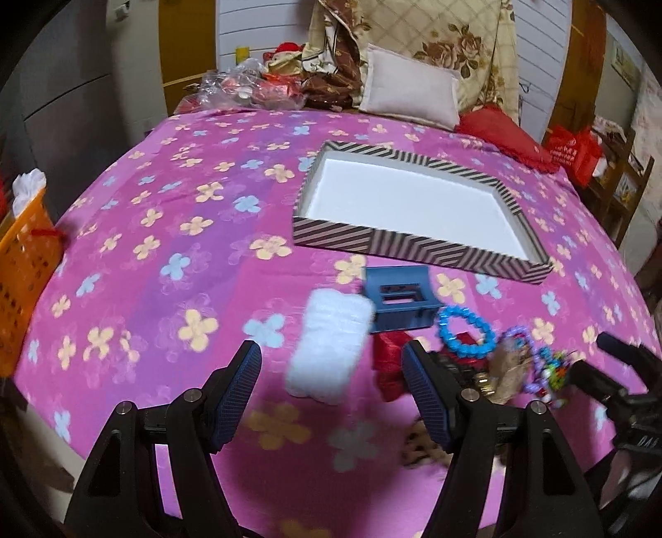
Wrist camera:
Input: Using the red scrunchie @ x=388, y=364 as the origin, is the striped box @ x=413, y=244 up or down along the image's vertical axis?
1) down 2) up
Output: 2
Input: Does the white scrunchie @ x=331, y=343 measure under 3 centimeters across?
1) No 2) Yes
Output: 1
Input: On screen, must the striped box @ x=413, y=244 move down or up to reach the white scrunchie @ x=331, y=343?
1) down 2) up
Output: 1
Input: Versus the white scrunchie @ x=331, y=343, is the striped box @ x=413, y=244 closer or farther in camera depth?
1) closer 2) farther
Output: 2
